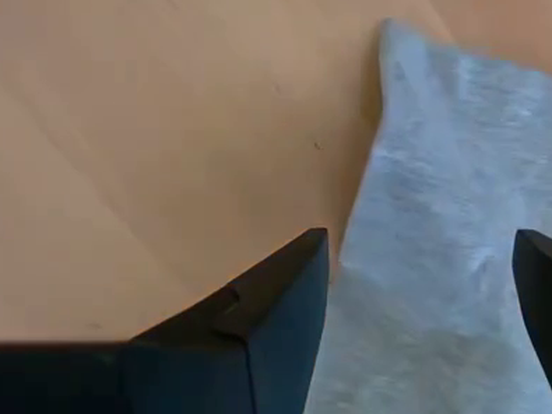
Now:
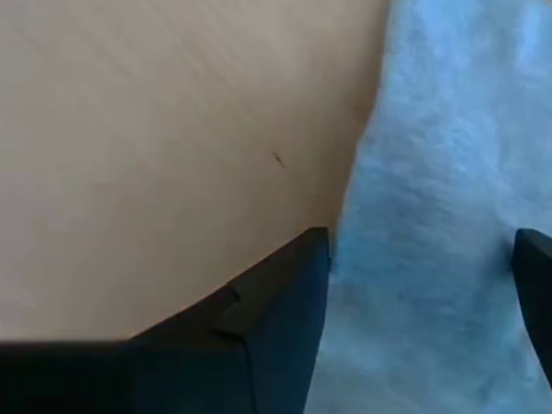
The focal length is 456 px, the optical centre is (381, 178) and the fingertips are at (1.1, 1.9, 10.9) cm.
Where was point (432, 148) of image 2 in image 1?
[418, 145]
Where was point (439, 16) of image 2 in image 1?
[409, 65]
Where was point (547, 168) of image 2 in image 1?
[486, 160]
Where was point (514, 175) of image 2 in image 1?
[469, 163]
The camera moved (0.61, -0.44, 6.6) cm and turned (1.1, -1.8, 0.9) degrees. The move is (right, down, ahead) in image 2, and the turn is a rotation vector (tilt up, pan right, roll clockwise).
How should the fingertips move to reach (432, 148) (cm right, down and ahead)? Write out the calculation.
Same point in image 1: (418, 145)
Lens distortion: small
Without the rotation = (418, 145) rotated by (-1.1, 1.8, -0.9) degrees = (432, 153)
Parallax in y = 153 - 148 = 5 px, too small to triangulate
Estimated depth ~ 11.1 cm
Right of the camera = (x - centre x) * depth / focal length = (432 - 381) * 11.1 / 456 = 1.2 cm
Down from the camera = (y - centre y) * depth / focal length = (148 - 178) * 11.1 / 456 = -0.7 cm
Offset = (right, down, depth) - fingertips = (1.2, -0.7, 11.1) - (1.1, 1.9, 10.9) = (0.1, -2.6, 0.2) cm
If I closed now, would that point be between the fingertips? no
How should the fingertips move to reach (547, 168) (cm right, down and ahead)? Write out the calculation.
Same point in image 1: (486, 160)
Lens distortion: small
Without the rotation = (486, 160) rotated by (-1.1, 1.8, -0.9) degrees = (501, 167)
Parallax in x = 501 - 547 = -46 px
Pixels from centre = 501 - 381 = 120 px
Depth = (focal length * move right - pixels from centre * move ahead) / parallax = (456 * 0.61 - 120 * 6.6) / (-46) = (278.16 - 792) / (-46) = -513.84 / (-46) = 11.2 cm
Right of the camera = (x - centre x) * depth / focal length = (547 - 381) * 11.2 / 456 = 4.1 cm
Down from the camera = (y - centre y) * depth / focal length = (168 - 178) * 11.2 / 456 = -0.2 cm
Offset = (right, down, depth) - fingertips = (4.1, -0.2, 11.2) - (1.1, 1.9, 10.9) = (3.0, -2.1, 0.3) cm
If I closed now, would that point be between the fingertips? no
